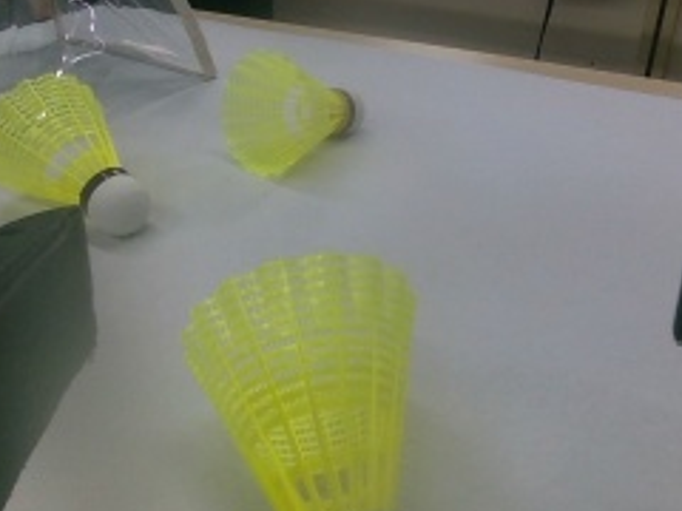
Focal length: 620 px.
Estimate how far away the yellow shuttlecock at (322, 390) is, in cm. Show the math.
Real size ≈ 4.9 cm
Edges: (206, 390), (404, 390)
Size in the image = 404 - 206 = 198 px
Distance from the camera = focal length × real size / size in the image = 620 × 4.9 / 198 = 15.3 cm
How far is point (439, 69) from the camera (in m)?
0.467
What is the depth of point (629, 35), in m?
1.456
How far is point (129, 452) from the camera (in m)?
0.174
